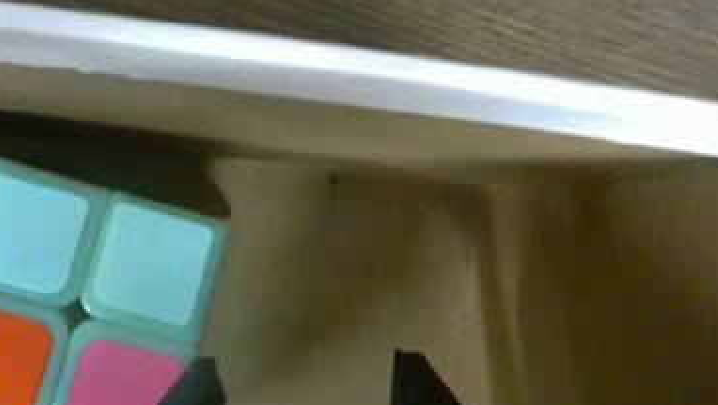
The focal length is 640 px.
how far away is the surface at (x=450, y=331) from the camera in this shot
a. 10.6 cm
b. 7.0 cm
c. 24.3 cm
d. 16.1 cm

d

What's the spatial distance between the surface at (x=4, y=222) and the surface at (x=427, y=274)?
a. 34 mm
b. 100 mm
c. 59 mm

b

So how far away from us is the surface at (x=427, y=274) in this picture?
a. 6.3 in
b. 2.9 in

a

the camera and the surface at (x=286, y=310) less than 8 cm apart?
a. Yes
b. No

b

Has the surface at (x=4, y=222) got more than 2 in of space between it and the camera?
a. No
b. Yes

b

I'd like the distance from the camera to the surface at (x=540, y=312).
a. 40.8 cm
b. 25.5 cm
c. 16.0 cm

c

